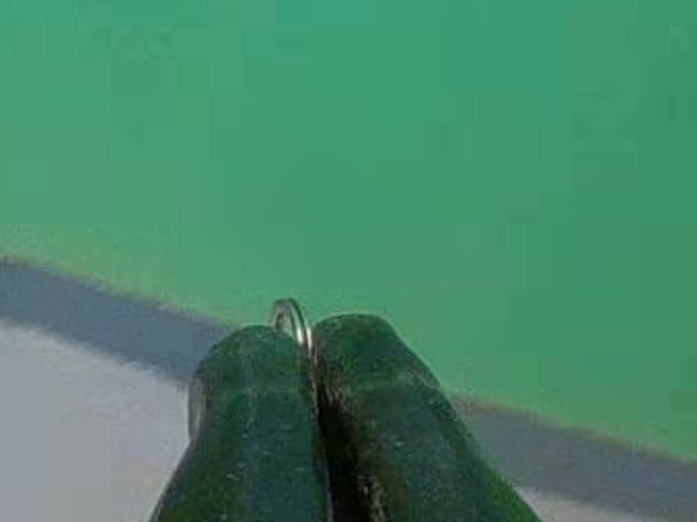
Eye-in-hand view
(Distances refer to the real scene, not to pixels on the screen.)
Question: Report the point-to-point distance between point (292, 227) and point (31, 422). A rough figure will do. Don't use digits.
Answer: twelve centimetres

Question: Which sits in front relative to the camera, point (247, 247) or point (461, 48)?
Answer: point (461, 48)

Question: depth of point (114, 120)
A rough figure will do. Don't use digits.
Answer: twenty centimetres

